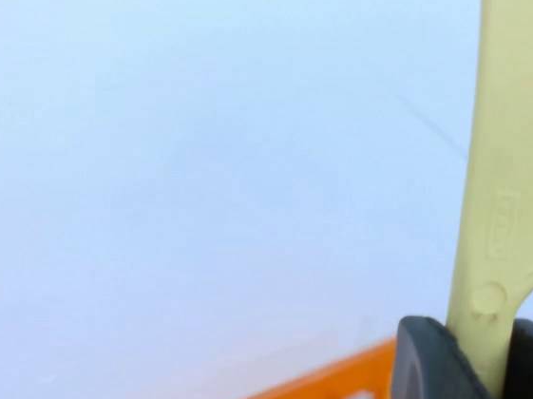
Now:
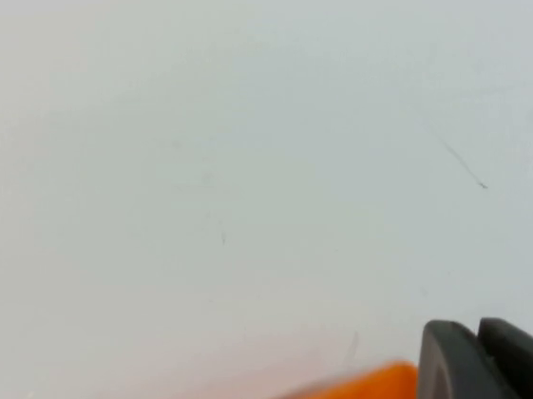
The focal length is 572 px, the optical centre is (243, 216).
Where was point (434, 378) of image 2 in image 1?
on the gripper
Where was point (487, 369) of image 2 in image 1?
on the gripper
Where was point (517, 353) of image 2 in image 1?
on the gripper
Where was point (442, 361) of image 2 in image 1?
on the gripper
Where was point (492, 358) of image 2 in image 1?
on the gripper
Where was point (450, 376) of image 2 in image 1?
on the gripper
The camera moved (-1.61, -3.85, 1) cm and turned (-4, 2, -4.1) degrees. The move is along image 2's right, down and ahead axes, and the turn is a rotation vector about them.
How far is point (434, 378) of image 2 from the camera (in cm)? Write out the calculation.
Same point in image 1: it moves with the camera, so can't triangulate
Depth ≈ 10.2 cm
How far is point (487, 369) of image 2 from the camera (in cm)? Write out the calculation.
Same point in image 1: it moves with the camera, so can't triangulate
Depth ≈ 9.0 cm
